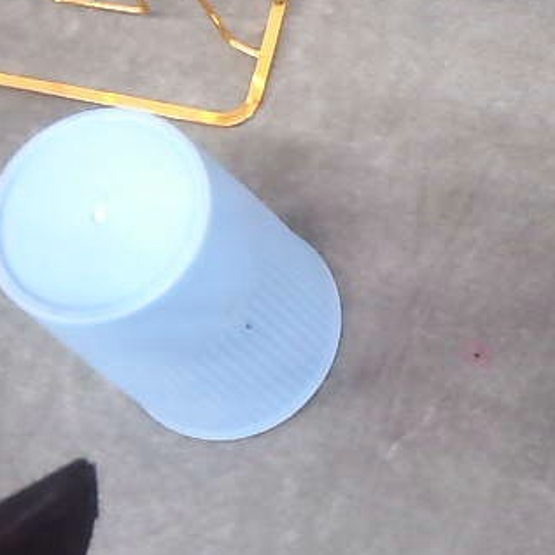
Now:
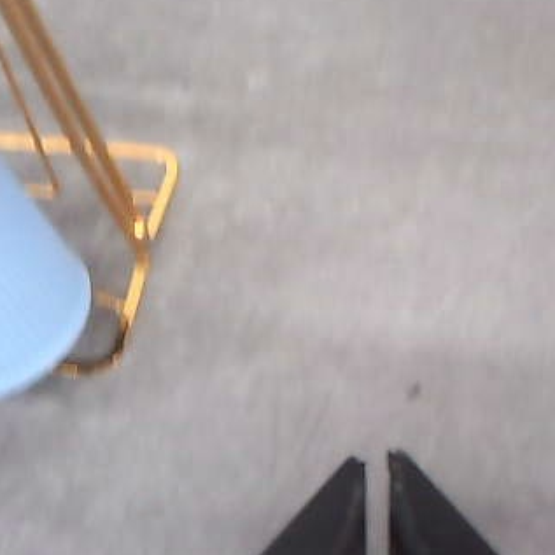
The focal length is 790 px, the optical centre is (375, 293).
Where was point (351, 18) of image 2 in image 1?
out of view
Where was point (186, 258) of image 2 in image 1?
[326, 1]
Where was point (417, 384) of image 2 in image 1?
out of view
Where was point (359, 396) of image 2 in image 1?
[521, 178]
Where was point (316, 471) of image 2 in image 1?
[465, 259]
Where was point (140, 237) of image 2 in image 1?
out of view
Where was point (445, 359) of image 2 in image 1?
out of view
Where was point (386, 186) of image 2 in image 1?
out of view
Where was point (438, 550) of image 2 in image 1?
on the gripper
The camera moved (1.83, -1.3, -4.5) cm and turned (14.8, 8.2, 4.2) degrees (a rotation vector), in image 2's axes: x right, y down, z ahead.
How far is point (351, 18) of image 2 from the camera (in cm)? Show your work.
Match in image 1: out of view, so can't triangulate
Estimated depth ≈ 47.9 cm
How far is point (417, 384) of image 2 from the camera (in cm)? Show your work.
Match in image 1: out of view, so can't triangulate
Estimated depth ≈ 35.0 cm
